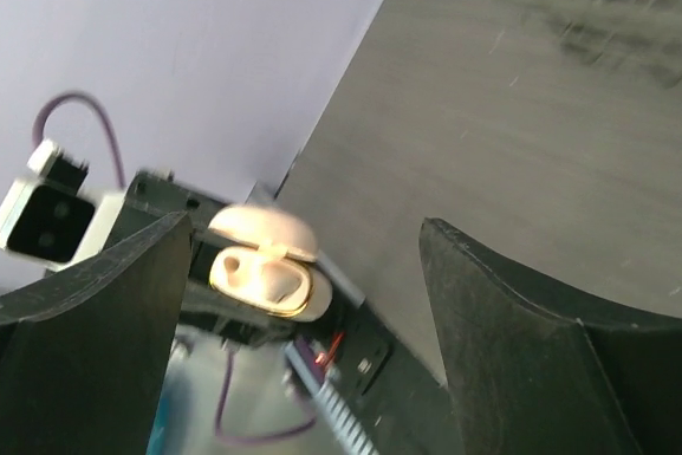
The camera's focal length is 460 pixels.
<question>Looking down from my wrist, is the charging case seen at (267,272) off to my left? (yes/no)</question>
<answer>Yes.</answer>
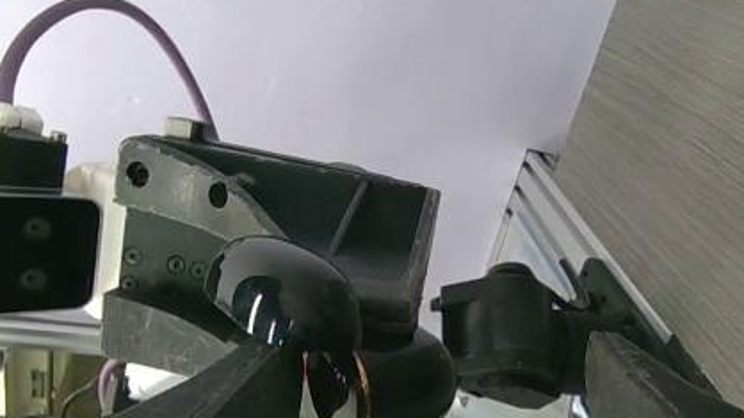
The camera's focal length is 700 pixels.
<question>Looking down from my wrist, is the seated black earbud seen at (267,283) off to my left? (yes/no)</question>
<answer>Yes.</answer>
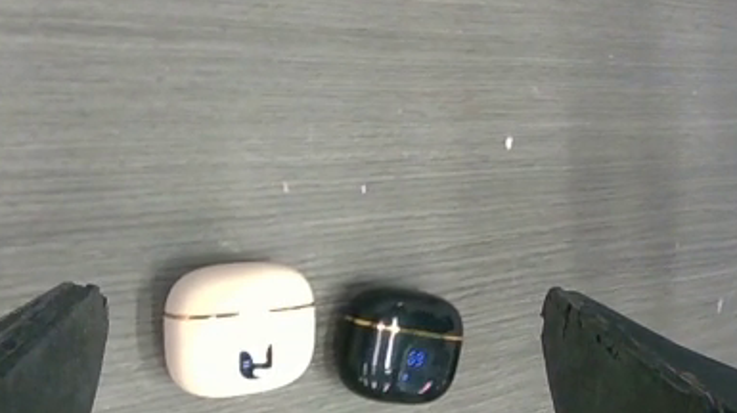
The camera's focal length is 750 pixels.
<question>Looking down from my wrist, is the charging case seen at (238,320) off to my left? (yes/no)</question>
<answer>Yes.</answer>
